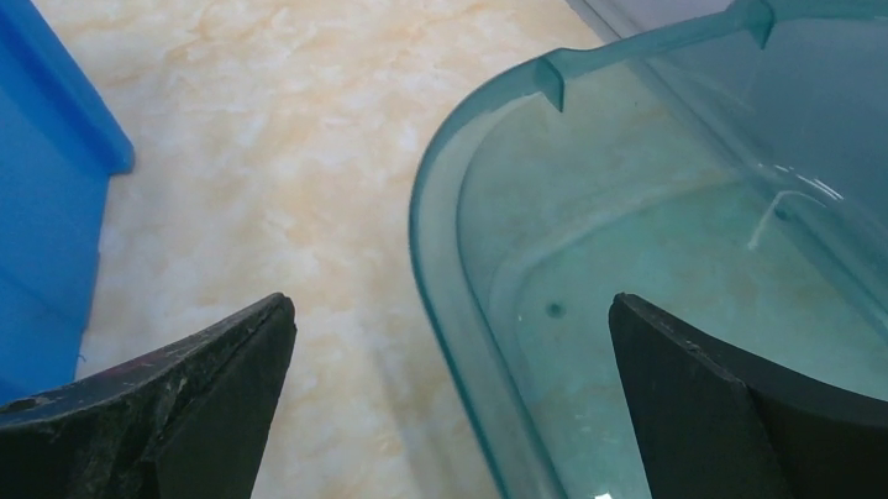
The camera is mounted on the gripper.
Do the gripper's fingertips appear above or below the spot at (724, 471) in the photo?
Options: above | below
above
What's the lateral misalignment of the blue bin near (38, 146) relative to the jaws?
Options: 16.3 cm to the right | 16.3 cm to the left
16.3 cm to the left
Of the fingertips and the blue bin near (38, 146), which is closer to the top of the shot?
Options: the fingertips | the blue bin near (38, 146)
the blue bin near (38, 146)
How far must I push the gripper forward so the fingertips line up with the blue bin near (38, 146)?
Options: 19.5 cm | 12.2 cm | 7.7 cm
7.7 cm
